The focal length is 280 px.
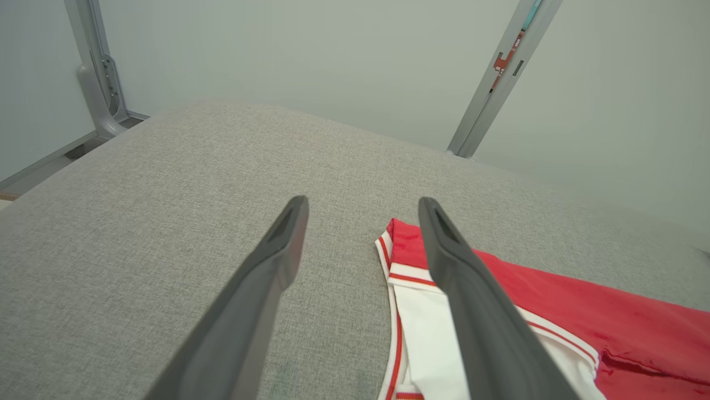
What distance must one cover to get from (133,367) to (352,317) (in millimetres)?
135

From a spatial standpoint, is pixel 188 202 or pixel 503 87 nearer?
pixel 188 202

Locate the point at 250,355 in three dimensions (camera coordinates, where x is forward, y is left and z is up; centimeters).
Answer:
(6.2, 2.3, -3.5)

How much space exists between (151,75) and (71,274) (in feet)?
2.576

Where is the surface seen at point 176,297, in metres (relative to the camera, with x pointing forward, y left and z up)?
(0.186, 0.121, -0.067)

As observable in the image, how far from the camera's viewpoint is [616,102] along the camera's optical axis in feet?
2.041

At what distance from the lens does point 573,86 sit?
617 millimetres

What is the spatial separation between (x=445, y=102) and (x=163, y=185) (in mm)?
635

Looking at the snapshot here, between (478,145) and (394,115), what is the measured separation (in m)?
0.243

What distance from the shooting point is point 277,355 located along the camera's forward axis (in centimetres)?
17.6

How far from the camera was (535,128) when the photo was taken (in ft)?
2.263

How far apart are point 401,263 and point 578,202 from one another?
377 mm

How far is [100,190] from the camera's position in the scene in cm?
24.0

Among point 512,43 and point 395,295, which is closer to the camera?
point 395,295

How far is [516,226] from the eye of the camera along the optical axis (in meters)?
0.324

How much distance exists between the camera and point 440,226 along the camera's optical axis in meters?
0.089

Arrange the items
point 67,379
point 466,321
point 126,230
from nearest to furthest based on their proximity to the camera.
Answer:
point 466,321, point 67,379, point 126,230

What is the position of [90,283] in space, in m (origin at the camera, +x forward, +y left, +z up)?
(0.181, 0.180, -0.057)

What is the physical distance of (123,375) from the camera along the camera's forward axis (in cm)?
15.1

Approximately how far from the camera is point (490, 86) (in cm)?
64.6

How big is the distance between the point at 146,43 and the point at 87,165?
63.1 cm

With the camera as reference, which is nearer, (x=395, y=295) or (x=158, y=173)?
(x=395, y=295)

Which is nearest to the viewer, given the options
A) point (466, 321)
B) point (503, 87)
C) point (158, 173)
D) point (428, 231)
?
point (466, 321)
